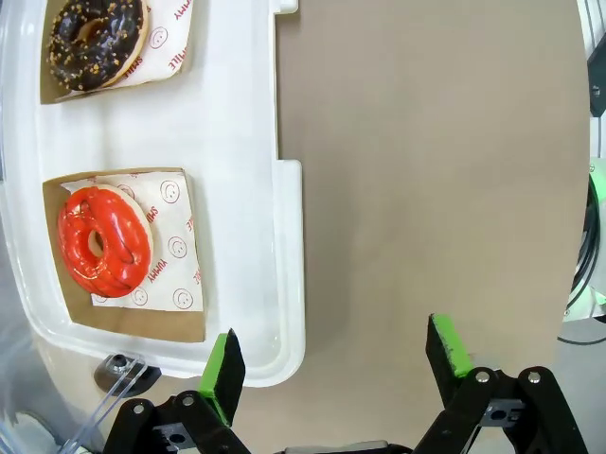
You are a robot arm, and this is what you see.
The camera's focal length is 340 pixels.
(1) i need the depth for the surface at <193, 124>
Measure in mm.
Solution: about 231 mm
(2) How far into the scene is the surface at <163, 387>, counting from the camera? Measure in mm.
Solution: about 308 mm
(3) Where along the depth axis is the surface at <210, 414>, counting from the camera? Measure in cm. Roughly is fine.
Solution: about 9 cm
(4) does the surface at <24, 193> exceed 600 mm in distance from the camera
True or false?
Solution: false
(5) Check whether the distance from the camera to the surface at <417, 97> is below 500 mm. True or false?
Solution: true
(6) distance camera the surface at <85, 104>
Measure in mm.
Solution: about 233 mm
